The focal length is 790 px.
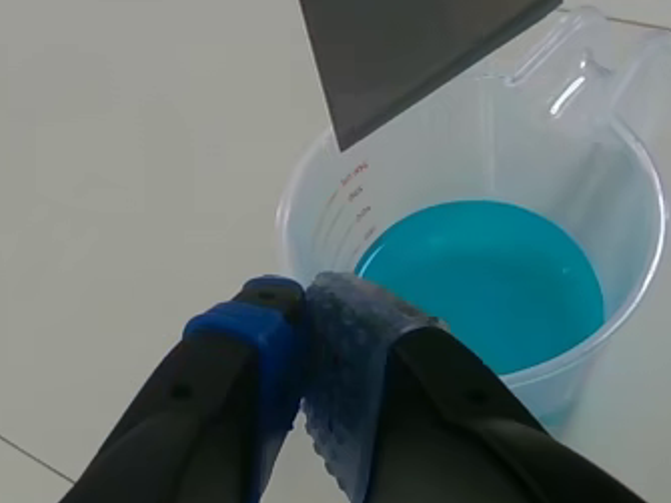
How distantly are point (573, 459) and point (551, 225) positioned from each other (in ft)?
0.638

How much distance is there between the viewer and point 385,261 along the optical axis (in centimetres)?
27.0

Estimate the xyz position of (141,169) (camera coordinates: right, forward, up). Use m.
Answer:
(-0.086, 0.340, 0.036)

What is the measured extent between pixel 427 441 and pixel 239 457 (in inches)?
0.88

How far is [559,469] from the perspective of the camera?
7.0cm

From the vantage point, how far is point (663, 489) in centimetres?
24.5

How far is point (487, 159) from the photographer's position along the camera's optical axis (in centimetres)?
25.2

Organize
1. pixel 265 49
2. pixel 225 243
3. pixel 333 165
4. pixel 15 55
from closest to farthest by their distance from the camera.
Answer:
pixel 333 165, pixel 225 243, pixel 265 49, pixel 15 55

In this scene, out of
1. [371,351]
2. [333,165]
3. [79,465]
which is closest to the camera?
[371,351]

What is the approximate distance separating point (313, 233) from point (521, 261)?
0.250 feet

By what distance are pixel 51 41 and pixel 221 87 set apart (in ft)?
0.346

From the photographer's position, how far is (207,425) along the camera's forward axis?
76 millimetres

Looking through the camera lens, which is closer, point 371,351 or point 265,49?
point 371,351

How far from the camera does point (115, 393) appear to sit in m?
0.292

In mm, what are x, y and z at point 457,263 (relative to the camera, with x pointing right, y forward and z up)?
(40, 271, -4)

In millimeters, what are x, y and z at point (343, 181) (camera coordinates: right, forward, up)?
(2, 238, 21)

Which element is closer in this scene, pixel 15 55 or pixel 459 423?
pixel 459 423

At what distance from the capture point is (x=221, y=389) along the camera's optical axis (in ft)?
0.269

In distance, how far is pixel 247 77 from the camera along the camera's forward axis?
1.158ft

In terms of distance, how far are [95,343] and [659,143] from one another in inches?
8.80

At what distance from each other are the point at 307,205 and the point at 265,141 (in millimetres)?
121

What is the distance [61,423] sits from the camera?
0.290 meters
